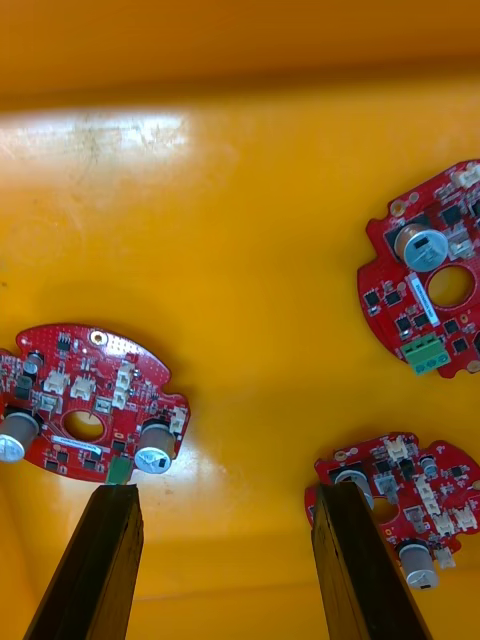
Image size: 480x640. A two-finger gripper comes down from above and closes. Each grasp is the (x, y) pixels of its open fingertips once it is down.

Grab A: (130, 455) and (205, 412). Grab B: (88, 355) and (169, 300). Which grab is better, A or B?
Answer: A

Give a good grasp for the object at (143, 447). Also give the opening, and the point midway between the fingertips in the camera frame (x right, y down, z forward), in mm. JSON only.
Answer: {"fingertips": [[128, 385], [187, 483]], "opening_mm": 61, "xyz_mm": [-32, 58, 179]}

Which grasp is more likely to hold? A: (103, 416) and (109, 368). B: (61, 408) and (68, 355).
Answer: B

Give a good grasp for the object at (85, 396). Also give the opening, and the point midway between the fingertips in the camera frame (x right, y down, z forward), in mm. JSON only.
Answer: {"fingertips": [[68, 425], [75, 338]], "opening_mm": 46, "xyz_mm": [-69, 32, 171]}

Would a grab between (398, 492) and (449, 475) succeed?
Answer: Yes

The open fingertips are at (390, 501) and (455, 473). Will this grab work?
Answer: Yes

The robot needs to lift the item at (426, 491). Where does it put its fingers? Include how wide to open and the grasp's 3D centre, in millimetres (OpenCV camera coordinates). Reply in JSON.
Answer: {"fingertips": [[398, 501], [457, 483]], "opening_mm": 30, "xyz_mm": [98, 90, 193]}

